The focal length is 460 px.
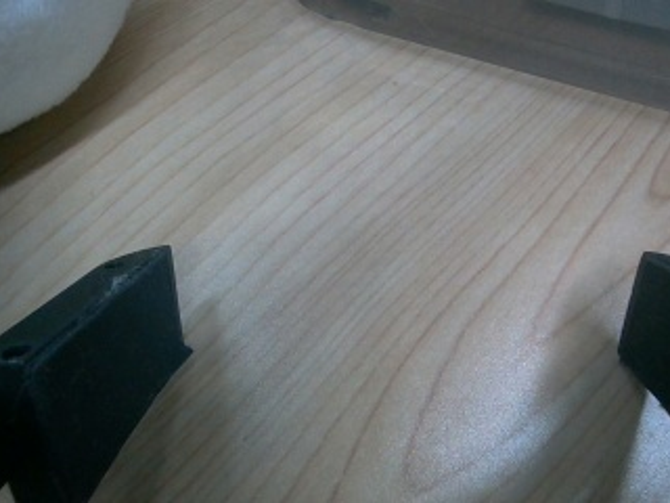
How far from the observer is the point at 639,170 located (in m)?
0.110

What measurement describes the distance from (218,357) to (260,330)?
0.40 inches

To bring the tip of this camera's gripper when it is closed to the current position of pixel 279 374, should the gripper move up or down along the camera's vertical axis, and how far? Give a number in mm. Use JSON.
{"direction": "down", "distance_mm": 23}

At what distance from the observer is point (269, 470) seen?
0.283 feet

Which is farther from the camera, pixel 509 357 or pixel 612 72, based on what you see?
pixel 612 72

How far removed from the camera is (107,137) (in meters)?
0.122

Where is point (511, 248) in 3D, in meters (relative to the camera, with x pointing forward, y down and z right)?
(0.103, -0.001, 0.041)

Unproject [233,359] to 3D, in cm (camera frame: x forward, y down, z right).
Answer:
(9.6, 2.2, -2.1)

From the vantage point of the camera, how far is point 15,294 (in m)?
0.104

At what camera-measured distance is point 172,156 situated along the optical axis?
0.389 ft

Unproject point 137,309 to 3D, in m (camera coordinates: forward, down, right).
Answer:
(0.073, 0.009, -0.031)

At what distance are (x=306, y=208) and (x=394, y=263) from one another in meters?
0.025

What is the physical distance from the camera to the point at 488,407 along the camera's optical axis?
89mm

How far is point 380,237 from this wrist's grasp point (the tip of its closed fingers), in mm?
9

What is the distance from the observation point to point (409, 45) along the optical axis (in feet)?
0.434

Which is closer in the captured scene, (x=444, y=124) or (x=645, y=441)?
(x=645, y=441)

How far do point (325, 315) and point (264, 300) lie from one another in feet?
0.045

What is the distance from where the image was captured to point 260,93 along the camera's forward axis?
126mm

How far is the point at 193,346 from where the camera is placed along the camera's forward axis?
9.7cm

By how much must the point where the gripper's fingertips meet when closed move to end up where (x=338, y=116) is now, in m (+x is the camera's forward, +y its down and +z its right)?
(0.011, -0.038, -0.015)

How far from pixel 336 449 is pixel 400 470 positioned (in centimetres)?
1.3

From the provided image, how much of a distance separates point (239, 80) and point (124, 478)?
101 millimetres

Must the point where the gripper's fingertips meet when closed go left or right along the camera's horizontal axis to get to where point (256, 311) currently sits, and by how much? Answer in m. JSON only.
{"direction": "left", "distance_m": 0.033}

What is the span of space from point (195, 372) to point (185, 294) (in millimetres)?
18
